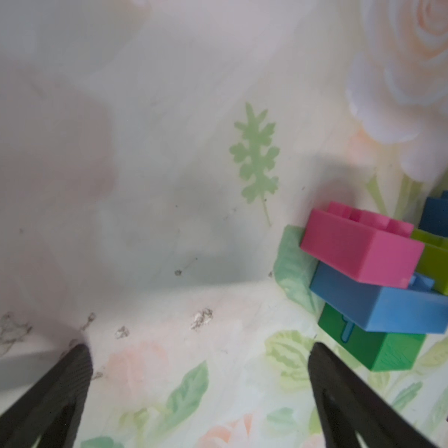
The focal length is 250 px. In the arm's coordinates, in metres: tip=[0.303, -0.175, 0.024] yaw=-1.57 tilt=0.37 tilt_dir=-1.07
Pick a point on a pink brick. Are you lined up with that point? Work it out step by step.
Pink brick: at (355, 240)
Where the gripper would land: (189, 327)
Gap right in the image: about 0.062 m
Gap up in the image: about 0.039 m
Image right, in the arm's axes = (cos(yaw), sin(yaw)) = (cos(-1.57), sin(-1.57)) = (0.001, -1.000)
Image up, in the arm's axes = (-sin(yaw), cos(yaw)) = (1.000, 0.001)
Move = gap right * image right + gap up * image up = 0.062 * (0.001, -1.000) + 0.039 * (1.000, 0.001) = (0.039, -0.062) m
New position = tip + move = (0.303, -0.175) + (0.039, -0.062) = (0.342, -0.237) m
Distance to move = sqrt(0.039^2 + (-0.062)^2) = 0.073 m
Lined up (within 0.02 m)? 0.073 >= 0.02, so no
